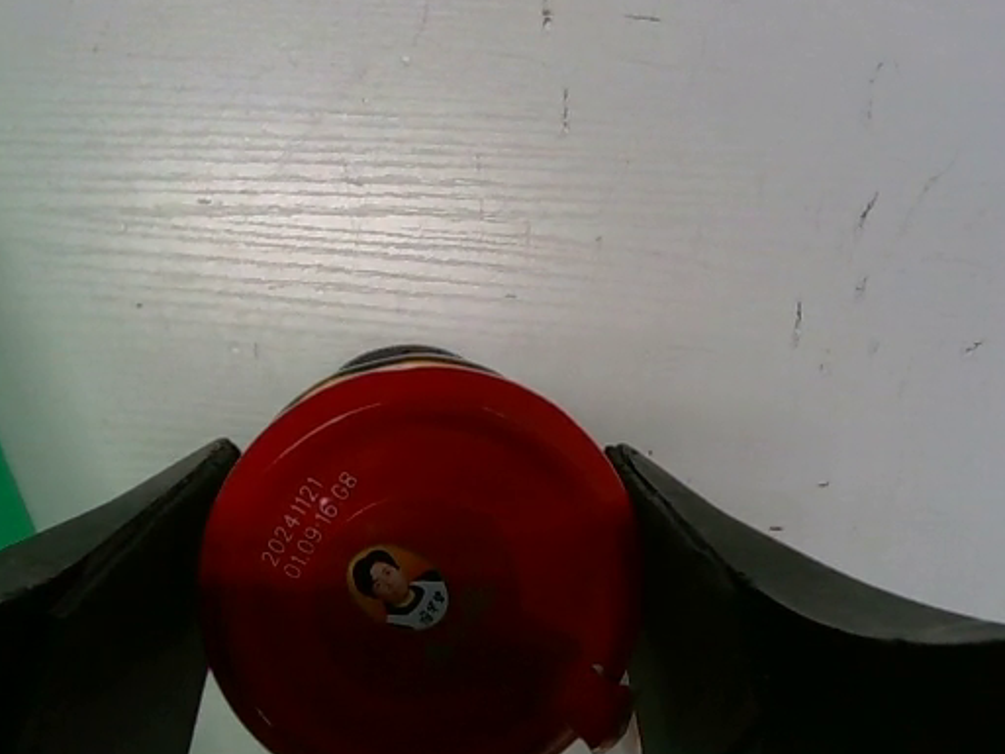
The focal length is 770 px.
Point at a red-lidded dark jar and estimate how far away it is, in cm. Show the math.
Position in the image: (420, 565)
Edges: (200, 574), (637, 574)
Size in the image = 637 - 200 = 437 px
True size ≈ 6.3 cm
Depth = focal length · true size / size in the image = 770 · 6.3 / 437 = 11.1 cm
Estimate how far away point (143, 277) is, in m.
0.236
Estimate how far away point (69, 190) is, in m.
0.233
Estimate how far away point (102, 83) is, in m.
0.232
